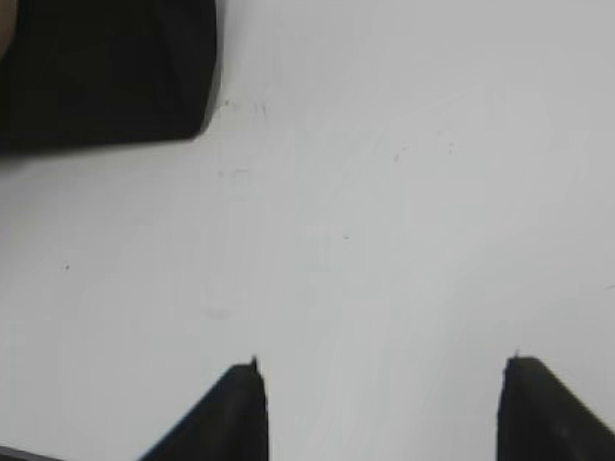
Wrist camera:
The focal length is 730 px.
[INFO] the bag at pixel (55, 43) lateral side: Left.
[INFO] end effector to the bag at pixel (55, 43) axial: 29.8cm.
